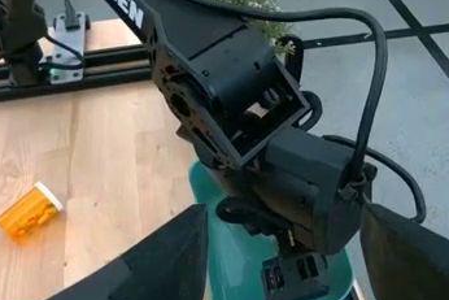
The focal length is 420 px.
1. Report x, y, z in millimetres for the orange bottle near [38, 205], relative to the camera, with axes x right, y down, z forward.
[-248, 70, 506]
